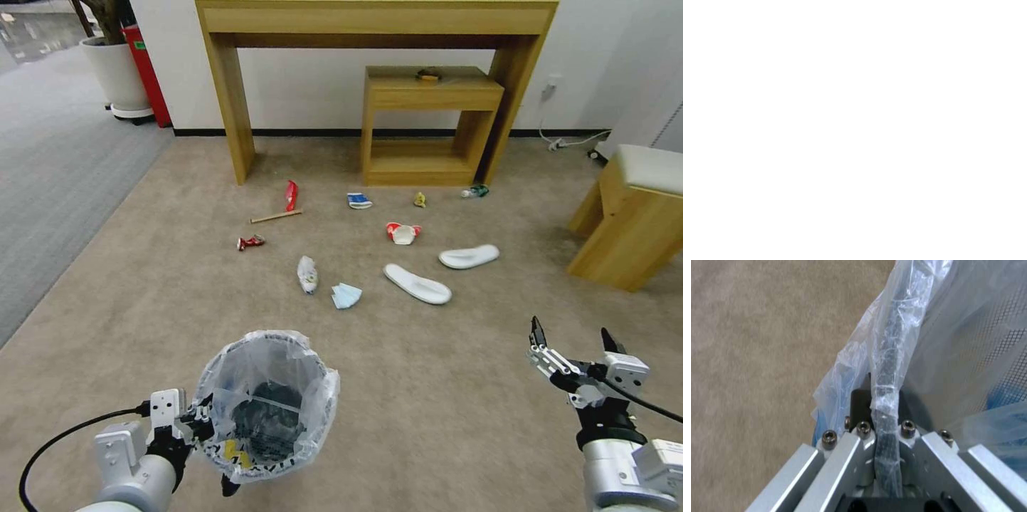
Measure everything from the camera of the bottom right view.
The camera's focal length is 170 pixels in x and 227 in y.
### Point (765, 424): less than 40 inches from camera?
yes

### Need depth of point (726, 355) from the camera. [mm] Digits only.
469

